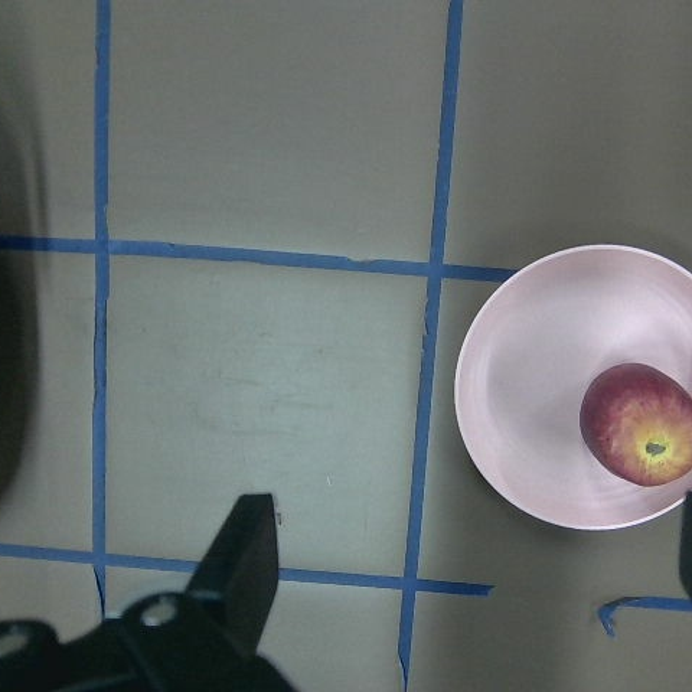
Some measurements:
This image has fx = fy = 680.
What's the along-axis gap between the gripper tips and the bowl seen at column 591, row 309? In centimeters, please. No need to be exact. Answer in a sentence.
The remaining forward travel before the fingers are even with the bowl seen at column 591, row 309 is 28 cm.
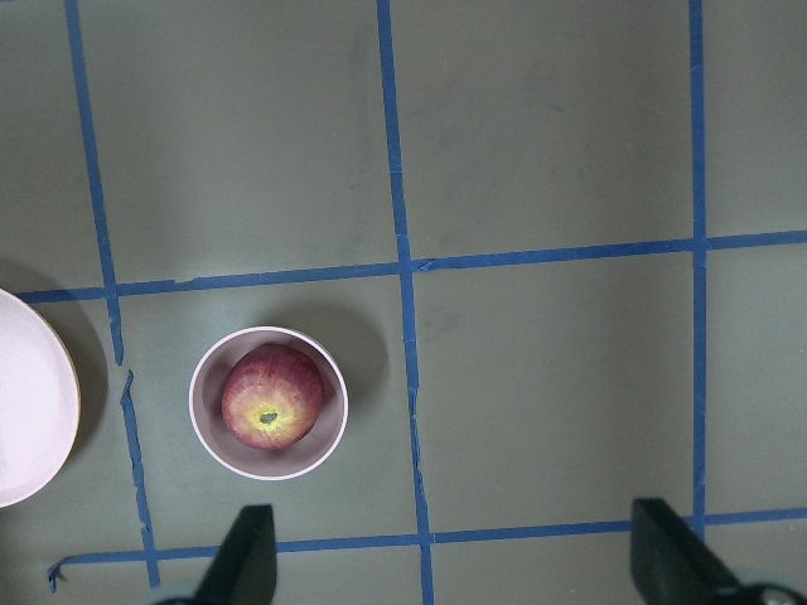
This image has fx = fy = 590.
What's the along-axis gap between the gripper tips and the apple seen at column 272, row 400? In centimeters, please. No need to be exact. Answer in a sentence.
The remaining forward travel before the fingers are even with the apple seen at column 272, row 400 is 26 cm.
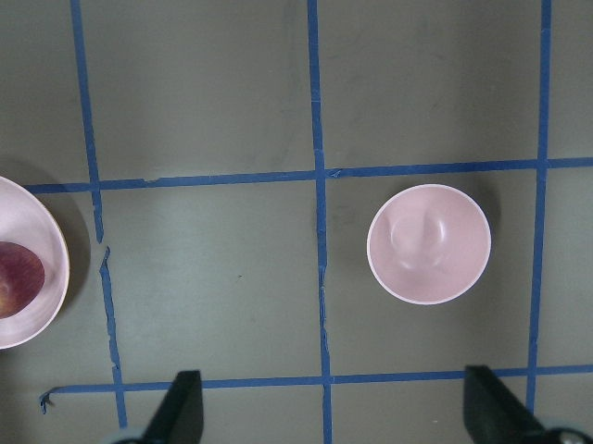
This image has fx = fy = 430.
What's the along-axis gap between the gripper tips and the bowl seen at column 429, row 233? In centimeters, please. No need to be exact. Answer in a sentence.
The remaining forward travel before the fingers are even with the bowl seen at column 429, row 233 is 31 cm.
